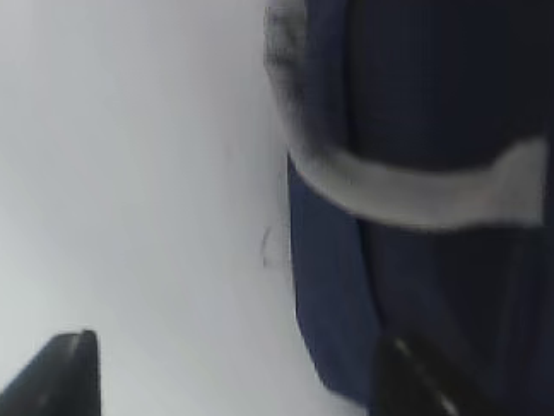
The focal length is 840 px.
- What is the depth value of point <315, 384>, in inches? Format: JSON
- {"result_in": 15.1}
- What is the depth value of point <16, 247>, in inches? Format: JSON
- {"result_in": 14.0}
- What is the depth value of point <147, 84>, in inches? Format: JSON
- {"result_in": 14.6}
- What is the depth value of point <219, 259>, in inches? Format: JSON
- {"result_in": 14.7}
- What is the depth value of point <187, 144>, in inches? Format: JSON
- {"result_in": 14.7}
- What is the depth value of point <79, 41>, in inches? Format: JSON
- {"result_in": 14.2}
